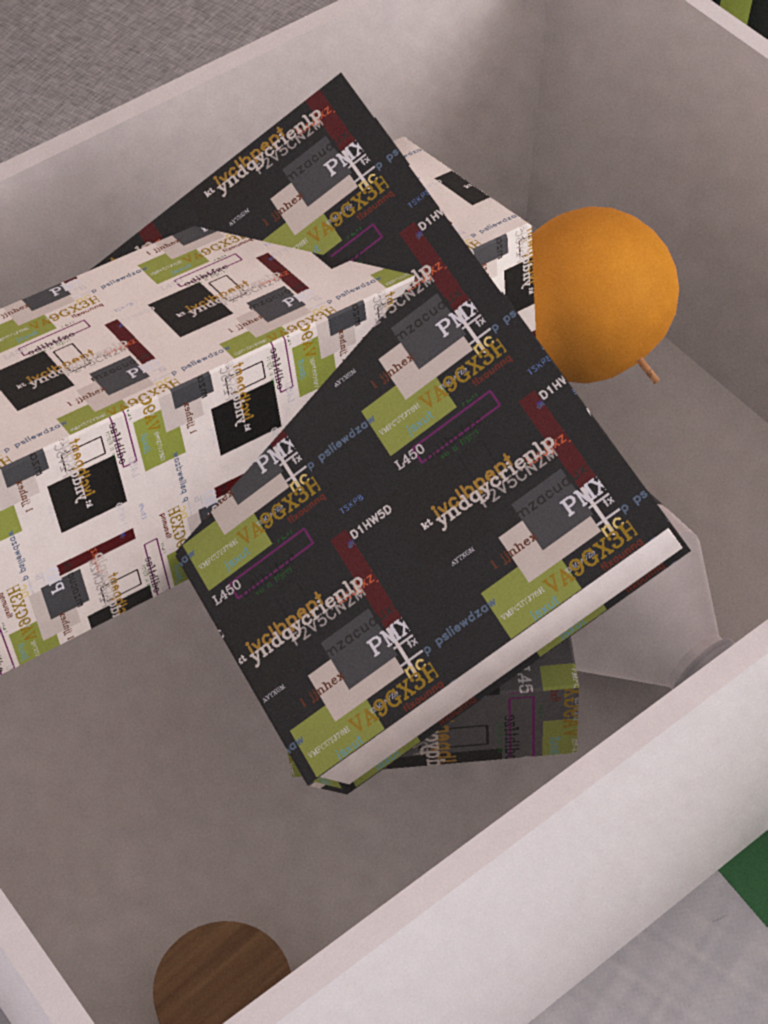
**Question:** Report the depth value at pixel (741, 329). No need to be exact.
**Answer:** The distance between the lens and pixel (741, 329) is 28 inches.

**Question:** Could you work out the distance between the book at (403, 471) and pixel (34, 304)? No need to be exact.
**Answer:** The Euclidean distance from the book at (403, 471) to pixel (34, 304) measures 5 inches.

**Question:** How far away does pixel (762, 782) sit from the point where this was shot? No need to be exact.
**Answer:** The estimated depth of pixel (762, 782) from the camera is 22 inches.

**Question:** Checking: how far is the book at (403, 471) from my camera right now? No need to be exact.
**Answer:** The range from the camera to the book at (403, 471) is 20 inches.

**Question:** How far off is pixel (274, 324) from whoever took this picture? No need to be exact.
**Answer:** Looking through the camera, pixel (274, 324) is about 20 inches away.

